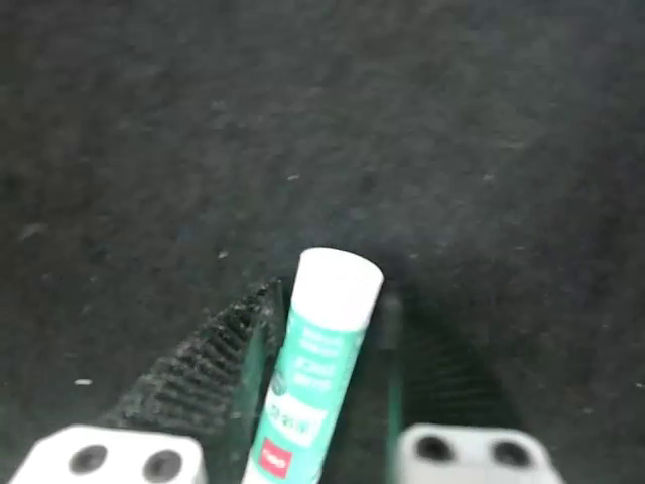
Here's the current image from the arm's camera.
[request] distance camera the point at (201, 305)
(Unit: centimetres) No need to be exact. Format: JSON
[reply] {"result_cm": 13}
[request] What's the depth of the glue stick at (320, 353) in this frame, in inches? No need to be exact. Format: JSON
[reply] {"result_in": 4}
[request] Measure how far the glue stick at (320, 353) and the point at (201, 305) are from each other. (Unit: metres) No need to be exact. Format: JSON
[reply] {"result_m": 0.04}
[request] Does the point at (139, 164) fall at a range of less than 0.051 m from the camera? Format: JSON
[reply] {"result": false}
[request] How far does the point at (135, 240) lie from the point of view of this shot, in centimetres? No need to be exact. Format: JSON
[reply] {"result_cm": 12}
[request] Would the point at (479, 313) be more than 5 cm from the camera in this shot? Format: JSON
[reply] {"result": true}
